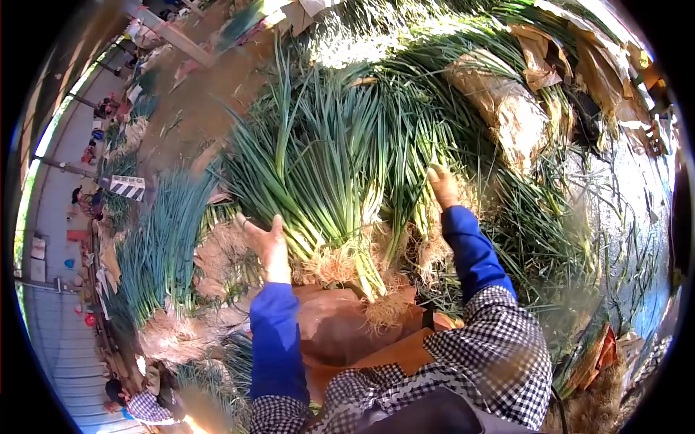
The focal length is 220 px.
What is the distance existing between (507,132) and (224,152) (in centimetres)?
114.1

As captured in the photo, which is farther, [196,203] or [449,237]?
[196,203]

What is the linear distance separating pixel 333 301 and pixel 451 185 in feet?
1.348

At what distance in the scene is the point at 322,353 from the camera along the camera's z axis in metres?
0.442

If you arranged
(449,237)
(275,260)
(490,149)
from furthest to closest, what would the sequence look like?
(490,149)
(449,237)
(275,260)

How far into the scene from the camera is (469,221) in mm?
452

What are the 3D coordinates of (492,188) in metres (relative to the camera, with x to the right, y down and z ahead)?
(0.544, -0.121, 0.719)

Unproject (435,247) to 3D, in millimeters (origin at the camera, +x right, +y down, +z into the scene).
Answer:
(256, 83, 633)

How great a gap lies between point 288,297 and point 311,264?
14.6 centimetres

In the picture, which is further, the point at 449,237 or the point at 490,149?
the point at 490,149

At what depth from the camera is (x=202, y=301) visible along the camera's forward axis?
73.9cm

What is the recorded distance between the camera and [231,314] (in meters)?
0.731

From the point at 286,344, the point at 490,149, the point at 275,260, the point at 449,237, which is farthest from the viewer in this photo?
the point at 490,149

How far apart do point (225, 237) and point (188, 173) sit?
1.615 feet

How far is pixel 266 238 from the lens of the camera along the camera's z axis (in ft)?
1.448

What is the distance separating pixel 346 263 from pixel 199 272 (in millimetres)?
599

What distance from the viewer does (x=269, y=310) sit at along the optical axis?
0.381 meters

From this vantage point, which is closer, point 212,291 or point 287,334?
point 287,334

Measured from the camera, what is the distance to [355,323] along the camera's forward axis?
1.508 feet

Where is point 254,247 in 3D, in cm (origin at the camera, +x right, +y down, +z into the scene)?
(-21.3, 6.2, 46.2)

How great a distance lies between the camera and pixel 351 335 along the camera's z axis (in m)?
0.439

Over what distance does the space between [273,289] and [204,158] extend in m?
0.845

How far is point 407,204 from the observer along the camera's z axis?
67.4cm
